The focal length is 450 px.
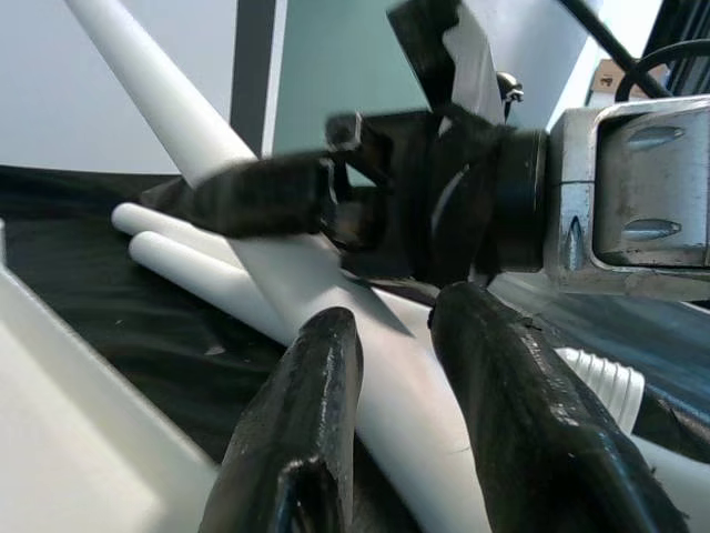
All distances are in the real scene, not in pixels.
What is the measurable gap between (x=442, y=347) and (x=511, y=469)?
38 millimetres

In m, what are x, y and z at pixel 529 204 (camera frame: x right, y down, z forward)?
(0.049, -0.017, 0.129)

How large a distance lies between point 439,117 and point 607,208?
5.3 cm

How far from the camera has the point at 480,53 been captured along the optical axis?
139 millimetres

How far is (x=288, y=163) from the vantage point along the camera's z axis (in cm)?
13.3

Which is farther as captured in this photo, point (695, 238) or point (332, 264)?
point (332, 264)

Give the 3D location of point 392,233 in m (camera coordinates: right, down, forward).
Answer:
(0.010, -0.009, 0.136)

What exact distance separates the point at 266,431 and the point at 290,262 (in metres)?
0.095

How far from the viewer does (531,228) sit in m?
0.131

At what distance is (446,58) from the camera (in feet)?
0.484

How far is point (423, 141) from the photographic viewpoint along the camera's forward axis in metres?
0.136

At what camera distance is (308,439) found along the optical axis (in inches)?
2.34

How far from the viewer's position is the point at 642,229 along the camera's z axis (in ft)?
0.373

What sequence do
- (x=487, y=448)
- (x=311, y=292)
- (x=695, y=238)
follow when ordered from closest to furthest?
1. (x=487, y=448)
2. (x=695, y=238)
3. (x=311, y=292)

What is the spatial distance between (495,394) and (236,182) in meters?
0.105

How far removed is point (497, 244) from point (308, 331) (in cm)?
7.6

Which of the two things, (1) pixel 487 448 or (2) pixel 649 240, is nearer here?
(1) pixel 487 448

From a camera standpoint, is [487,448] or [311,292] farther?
[311,292]

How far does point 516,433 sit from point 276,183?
0.098m

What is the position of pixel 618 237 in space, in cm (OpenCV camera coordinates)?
(6.8, -0.7, 11.7)

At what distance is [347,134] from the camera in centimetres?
13.0

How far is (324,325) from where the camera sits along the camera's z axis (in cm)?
8.5

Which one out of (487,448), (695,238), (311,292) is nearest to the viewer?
(487,448)
